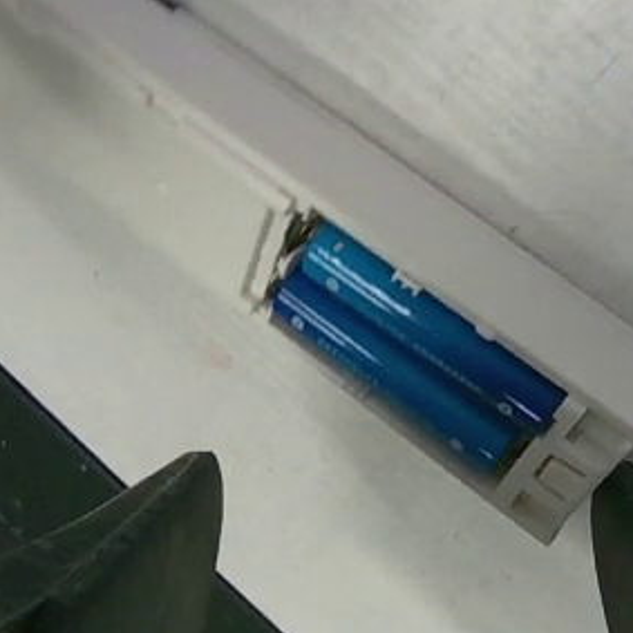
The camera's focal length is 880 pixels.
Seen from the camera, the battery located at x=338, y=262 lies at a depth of 5.1 inches.
